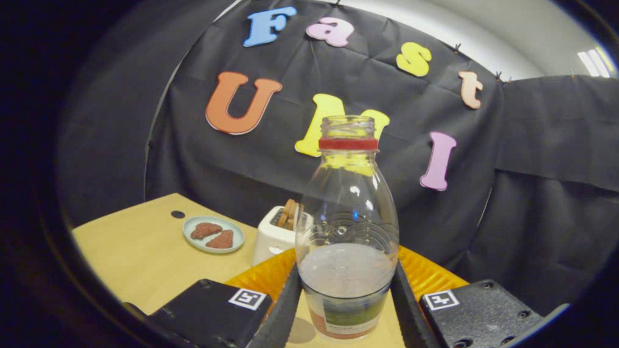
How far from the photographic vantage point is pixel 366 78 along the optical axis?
0.77 metres

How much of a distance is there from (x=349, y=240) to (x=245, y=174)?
0.74 m

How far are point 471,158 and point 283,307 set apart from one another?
1.11 m

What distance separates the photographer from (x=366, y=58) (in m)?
0.77

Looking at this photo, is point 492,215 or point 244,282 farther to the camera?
point 492,215

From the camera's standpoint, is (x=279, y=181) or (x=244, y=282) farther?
(x=279, y=181)

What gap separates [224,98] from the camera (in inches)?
30.36

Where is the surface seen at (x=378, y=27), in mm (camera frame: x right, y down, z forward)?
(324, -930, 756)

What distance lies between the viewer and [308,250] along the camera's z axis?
98 mm

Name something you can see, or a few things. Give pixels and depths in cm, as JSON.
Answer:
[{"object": "ribbed orange-yellow mat", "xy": [432, 276], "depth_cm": 8.0}, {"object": "bottle", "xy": [347, 236], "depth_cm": 9.0}, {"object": "pale plate", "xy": [213, 235], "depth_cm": 56.0}, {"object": "white toaster", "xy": [271, 236], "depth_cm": 43.0}]

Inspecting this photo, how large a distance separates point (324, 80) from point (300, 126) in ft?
0.86

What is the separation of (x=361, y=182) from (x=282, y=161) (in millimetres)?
696

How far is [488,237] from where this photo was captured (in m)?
0.68

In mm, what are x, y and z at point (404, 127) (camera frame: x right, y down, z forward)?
(407, -235, 775)

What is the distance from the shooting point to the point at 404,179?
774mm

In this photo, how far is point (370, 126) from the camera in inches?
3.68

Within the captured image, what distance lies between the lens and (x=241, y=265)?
46.5 cm
